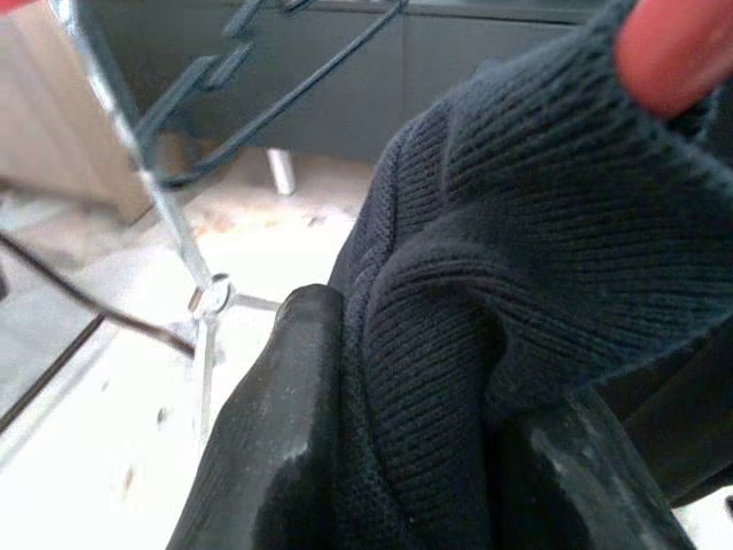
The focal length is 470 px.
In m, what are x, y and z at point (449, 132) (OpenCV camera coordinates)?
(0.011, -0.020, 0.063)

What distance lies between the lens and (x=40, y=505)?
0.74 m

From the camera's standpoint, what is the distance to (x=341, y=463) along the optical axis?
0.06m

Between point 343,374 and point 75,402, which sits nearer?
point 343,374

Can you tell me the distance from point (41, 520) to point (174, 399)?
0.25 metres

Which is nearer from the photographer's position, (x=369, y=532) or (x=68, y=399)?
(x=369, y=532)

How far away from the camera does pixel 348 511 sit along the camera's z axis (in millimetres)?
61

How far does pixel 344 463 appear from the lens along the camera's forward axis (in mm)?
61

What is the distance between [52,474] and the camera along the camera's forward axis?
0.77 meters

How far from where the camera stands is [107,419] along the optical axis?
0.83 metres

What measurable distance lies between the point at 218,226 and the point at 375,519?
46.65 inches

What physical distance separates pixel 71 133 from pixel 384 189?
3.911 ft

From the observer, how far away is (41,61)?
35.40 inches

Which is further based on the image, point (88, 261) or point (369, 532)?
point (88, 261)

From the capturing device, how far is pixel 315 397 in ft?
0.19

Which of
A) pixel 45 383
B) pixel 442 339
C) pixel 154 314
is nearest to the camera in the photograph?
pixel 442 339

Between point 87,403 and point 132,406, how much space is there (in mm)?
88

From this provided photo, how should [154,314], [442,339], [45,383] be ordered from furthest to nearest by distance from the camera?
1. [154,314]
2. [45,383]
3. [442,339]

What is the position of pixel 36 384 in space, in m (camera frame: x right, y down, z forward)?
(-0.561, 0.176, 0.771)

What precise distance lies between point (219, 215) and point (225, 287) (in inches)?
22.19

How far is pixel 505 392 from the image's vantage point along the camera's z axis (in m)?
0.06

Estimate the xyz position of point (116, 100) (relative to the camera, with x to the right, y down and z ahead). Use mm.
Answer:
(-262, -184, 471)

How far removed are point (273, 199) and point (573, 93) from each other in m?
1.22
